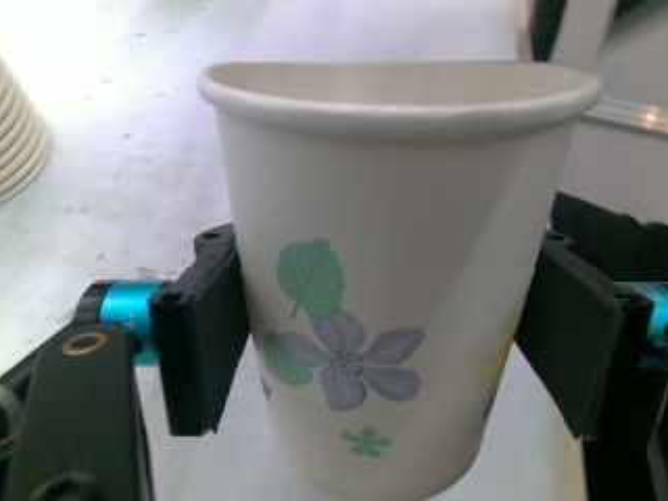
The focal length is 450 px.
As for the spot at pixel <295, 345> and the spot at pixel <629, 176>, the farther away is the spot at pixel <629, 176>.
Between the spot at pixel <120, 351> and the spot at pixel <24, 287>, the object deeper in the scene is the spot at pixel <24, 287>.
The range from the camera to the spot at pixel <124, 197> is 207 mm.
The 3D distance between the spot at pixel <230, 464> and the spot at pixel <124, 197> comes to 126 mm.
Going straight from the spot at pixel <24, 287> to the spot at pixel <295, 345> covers 157 mm.
